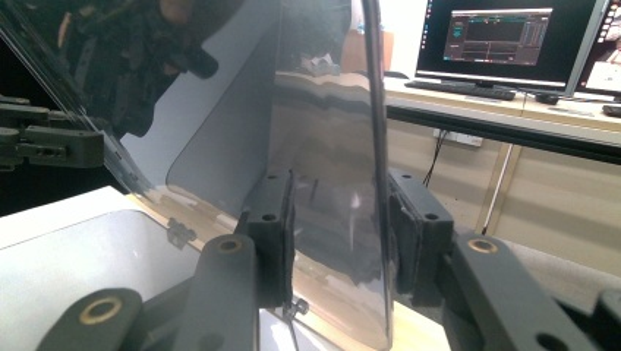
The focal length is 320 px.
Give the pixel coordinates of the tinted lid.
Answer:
(322, 110)

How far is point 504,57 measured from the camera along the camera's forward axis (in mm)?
1322

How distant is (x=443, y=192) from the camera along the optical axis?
1.29 m

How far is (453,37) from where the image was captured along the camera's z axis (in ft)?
4.64

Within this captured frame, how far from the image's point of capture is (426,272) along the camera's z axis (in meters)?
0.07

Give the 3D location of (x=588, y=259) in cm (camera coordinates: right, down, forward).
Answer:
(95.8, 29.2, 108.7)

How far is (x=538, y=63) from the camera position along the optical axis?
4.133ft

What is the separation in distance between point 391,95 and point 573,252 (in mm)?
849

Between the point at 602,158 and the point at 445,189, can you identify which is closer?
the point at 602,158

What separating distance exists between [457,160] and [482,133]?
0.40 m

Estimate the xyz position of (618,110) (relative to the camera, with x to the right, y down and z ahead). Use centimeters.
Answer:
(105.4, -22.0, 108.0)

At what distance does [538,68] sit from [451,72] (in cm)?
33.0

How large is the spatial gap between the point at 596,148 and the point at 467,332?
0.88 metres

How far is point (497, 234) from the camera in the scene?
123.9cm

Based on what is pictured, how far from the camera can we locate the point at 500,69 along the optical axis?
4.412ft

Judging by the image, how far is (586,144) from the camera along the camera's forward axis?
2.317 ft

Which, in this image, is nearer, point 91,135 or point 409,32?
point 91,135

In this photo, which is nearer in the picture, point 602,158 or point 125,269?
point 125,269
